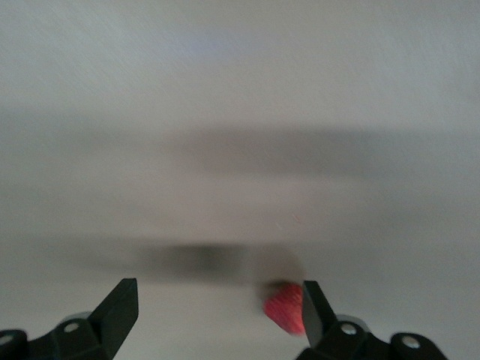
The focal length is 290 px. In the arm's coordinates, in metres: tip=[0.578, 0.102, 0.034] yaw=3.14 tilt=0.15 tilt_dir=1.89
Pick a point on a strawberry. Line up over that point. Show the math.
Strawberry: pixel (282, 307)
Going straight down, the gripper lands at: (223, 250)
Error right in the picture ≈ 0.040 m
Error up in the picture ≈ -0.037 m
Picture right, in the arm's axes = (cos(yaw), sin(yaw)) = (cos(3.14), sin(3.14)) = (-1.000, 0.002)
Picture up, in the arm's axes = (-sin(yaw), cos(yaw)) = (-0.002, -1.000)
Move = error right * picture right + error up * picture up = 0.040 * (-1.000, 0.002) + (-0.037) * (-0.002, -1.000) = (-0.040, 0.037) m
Goal = tip + move = (0.578, 0.102) + (-0.040, 0.037) = (0.538, 0.139) m
Length of the move = sqrt((-0.040)^2 + 0.037^2) = 0.054 m
Lined up already (within 0.02 m)? 0.054 >= 0.02, so no
